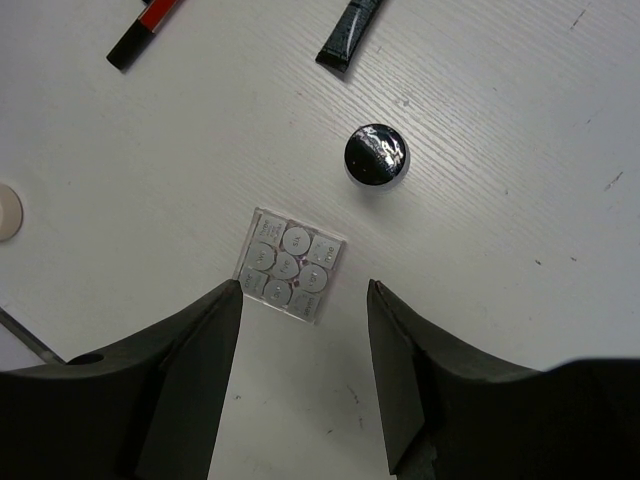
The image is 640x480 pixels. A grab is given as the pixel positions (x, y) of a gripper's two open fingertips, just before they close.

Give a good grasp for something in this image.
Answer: [[249, 304], [333, 222]]

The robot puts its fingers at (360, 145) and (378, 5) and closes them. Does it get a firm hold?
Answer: No

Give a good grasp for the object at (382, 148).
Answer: [[332, 176], [423, 147]]

